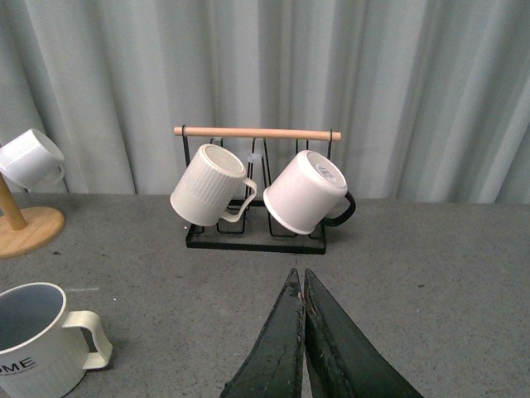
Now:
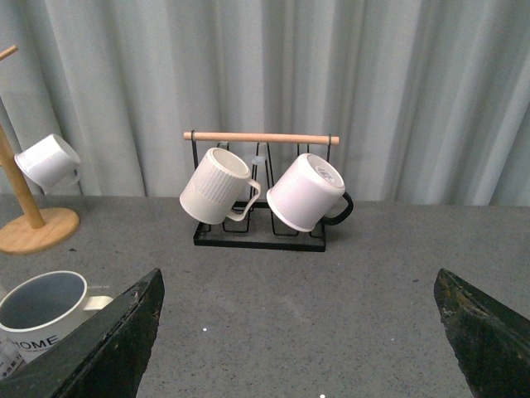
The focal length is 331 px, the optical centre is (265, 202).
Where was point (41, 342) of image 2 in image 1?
[14, 365]
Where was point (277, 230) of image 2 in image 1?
[274, 231]
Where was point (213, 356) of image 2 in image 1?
[206, 372]
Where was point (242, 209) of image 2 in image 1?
[237, 208]
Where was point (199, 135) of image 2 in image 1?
[190, 130]
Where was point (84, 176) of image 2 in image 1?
[70, 172]
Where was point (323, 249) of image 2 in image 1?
[323, 252]
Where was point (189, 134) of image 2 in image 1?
[179, 129]
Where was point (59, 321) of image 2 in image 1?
[33, 341]
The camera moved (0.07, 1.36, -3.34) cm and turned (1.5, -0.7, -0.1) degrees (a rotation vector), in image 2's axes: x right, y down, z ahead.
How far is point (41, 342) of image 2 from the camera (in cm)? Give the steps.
In image 1: (14, 365)
Lens distortion: small
With the camera's turn undone = (14, 365) rotated by (-1.5, 0.7, 0.1) degrees = (17, 374)
Disparity in y = 374 − 342 = 32 px
Pixels from centre = 374 − 202 = 172 px
Depth = (focal length × move down − pixels from centre × move ahead) / disparity = (331 × 1.36 − 172 × (-3.34)) / 32 = (450.16 − (-574.48)) / 32 = 1024.64 / 32 = 32.0 cm
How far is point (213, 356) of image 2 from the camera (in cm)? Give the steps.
In image 1: (206, 372)
Lens distortion: small
With the camera's turn undone = (206, 372) rotated by (-1.5, 0.7, 0.1) degrees = (209, 383)
Disparity in y = 383 − 356 = 27 px
Pixels from centre = 383 − 202 = 181 px
Depth = (focal length × move down − pixels from centre × move ahead) / disparity = (331 × 1.36 − 181 × (-3.34)) / 27 = (450.16 − (-604.54)) / 27 = 1054.7 / 27 = 39.1 cm
